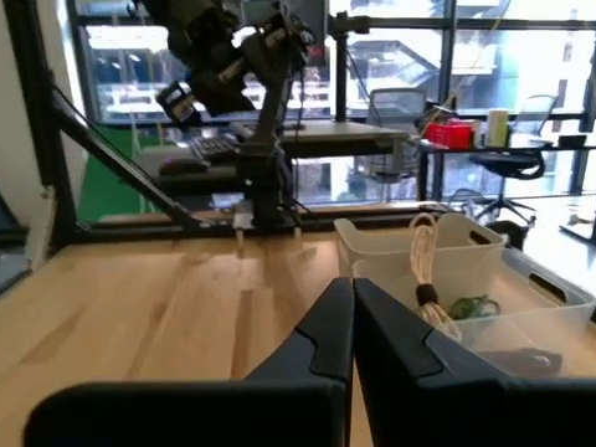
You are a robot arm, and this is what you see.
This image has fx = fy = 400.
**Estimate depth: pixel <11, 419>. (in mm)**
342

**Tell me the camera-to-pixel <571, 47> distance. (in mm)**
3729

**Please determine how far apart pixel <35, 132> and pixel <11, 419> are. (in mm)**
494

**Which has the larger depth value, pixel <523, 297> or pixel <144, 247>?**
pixel <144, 247>

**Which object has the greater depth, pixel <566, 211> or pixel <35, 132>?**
pixel <566, 211>

